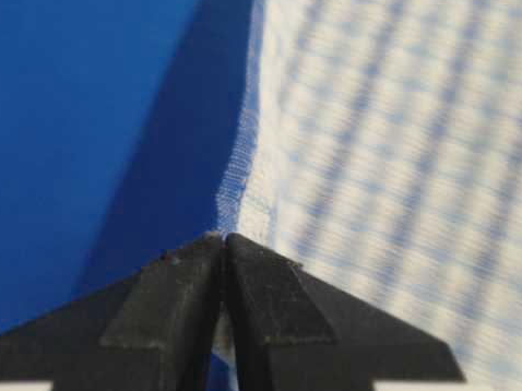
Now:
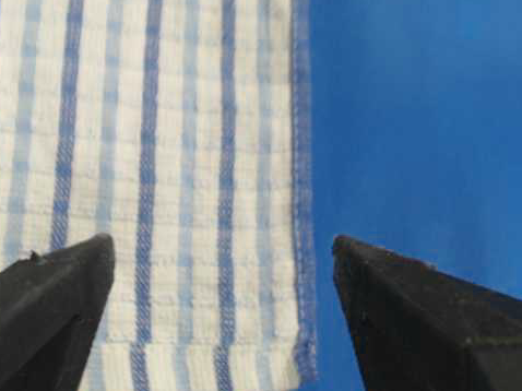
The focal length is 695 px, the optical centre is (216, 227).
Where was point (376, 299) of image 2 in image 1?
on the gripper
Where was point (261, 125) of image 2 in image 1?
out of view
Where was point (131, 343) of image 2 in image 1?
out of view
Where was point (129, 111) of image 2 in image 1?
out of view
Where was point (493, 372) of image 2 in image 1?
on the gripper
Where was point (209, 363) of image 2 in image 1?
out of view
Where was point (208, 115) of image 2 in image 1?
out of view
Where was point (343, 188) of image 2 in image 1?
out of view
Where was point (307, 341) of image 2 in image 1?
out of view
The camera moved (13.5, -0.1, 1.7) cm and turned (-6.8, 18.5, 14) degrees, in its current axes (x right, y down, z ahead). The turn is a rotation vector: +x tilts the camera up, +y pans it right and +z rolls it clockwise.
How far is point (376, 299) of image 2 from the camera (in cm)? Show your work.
In image 1: it moves with the camera, so can't triangulate
Estimated depth: about 13.1 cm
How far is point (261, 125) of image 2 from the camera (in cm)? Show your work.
In image 1: out of view, so can't triangulate
Estimated depth: about 24.8 cm
